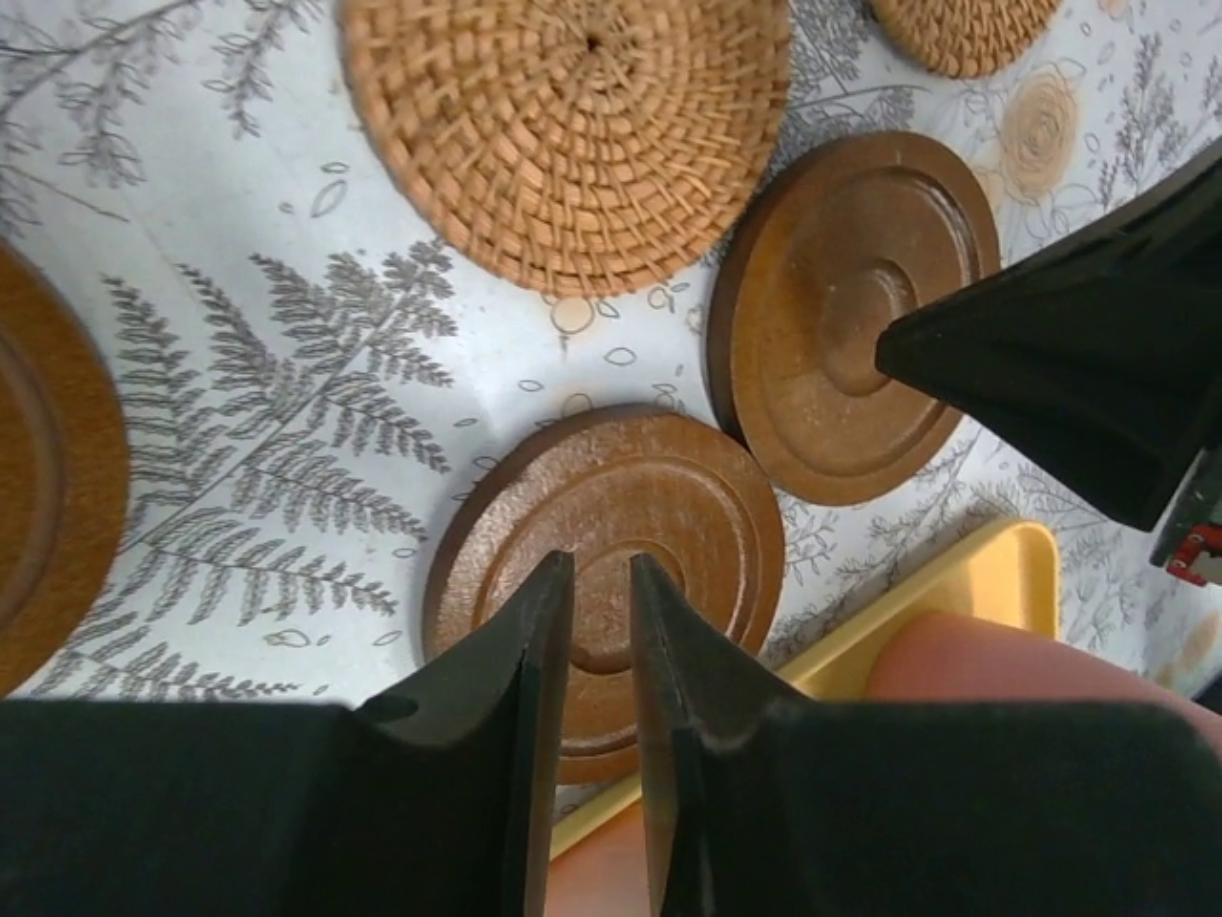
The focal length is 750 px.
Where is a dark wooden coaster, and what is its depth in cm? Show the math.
Position in the image: (871, 228)
Edges: (798, 496), (896, 132)
Span in the image = sqrt((896 - 798)**2 + (496 - 132)**2) = 377 px
Actual span ~ 10.4 cm
Distance = focal length * actual span / span in the image = 750 * 10.4 / 377 = 20.7 cm
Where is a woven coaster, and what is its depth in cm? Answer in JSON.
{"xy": [579, 142], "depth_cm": 16.4}
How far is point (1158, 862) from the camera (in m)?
0.030
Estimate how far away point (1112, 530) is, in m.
0.346
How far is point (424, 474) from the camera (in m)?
0.175
